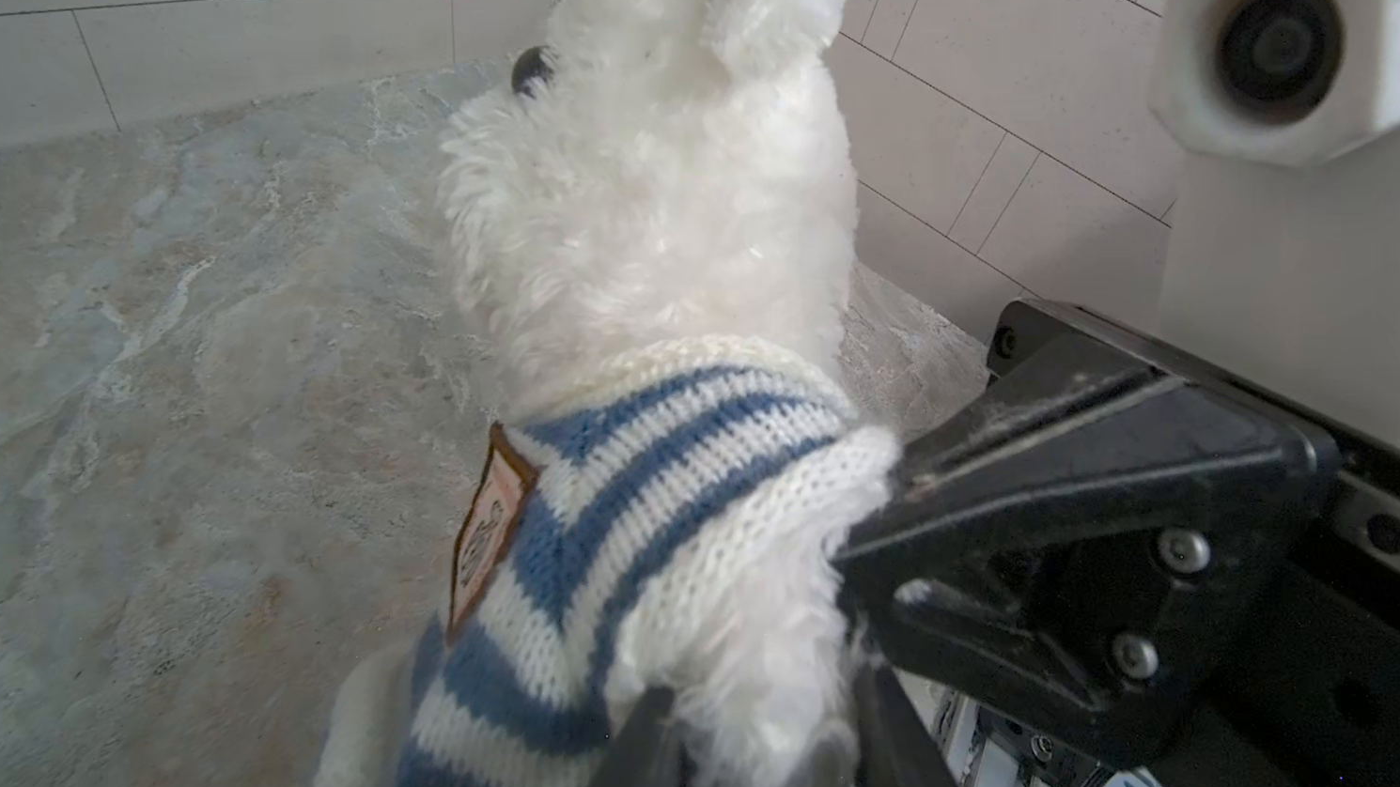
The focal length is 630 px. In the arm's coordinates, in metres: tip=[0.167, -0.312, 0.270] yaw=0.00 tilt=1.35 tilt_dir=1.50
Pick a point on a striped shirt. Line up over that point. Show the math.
Striped shirt: pixel (660, 503)
Where the gripper would land: (762, 697)
Error right in the picture: about -0.020 m
Error up in the picture: about 0.017 m
Picture right, in the arm's axes = (cos(yaw), sin(yaw)) = (cos(0.00), sin(0.00)) = (1.000, 0.000)
Picture up, in the arm's axes = (-sin(yaw), cos(yaw)) = (0.000, 1.000)
Move = error right * picture right + error up * picture up = -0.020 * (1.000, 0.000) + 0.017 * (0.000, 1.000) = (-0.020, 0.017) m
Target = tip + move = (0.167, -0.312) + (-0.020, 0.017) = (0.147, -0.295) m
Length of the move = sqrt((-0.020)^2 + 0.017^2) = 0.026 m
Already lined up (within 0.02 m)? 0.026 >= 0.02, so no
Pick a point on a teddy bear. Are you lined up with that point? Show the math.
Teddy bear: pixel (670, 152)
Where the gripper would land: (762, 697)
Error right in the picture: about -0.030 m
Error up in the picture: about 0.076 m
Picture right, in the arm's axes = (cos(yaw), sin(yaw)) = (cos(0.00), sin(0.00)) = (1.000, 0.000)
Picture up, in the arm's axes = (-sin(yaw), cos(yaw)) = (0.000, 1.000)
Move = error right * picture right + error up * picture up = -0.030 * (1.000, 0.000) + 0.076 * (0.000, 1.000) = (-0.030, 0.076) m
Target = tip + move = (0.167, -0.312) + (-0.030, 0.076) = (0.137, -0.236) m
Length of the move = sqrt((-0.030)^2 + 0.076^2) = 0.082 m
Lined up (within 0.02 m)? 0.082 >= 0.02, so no
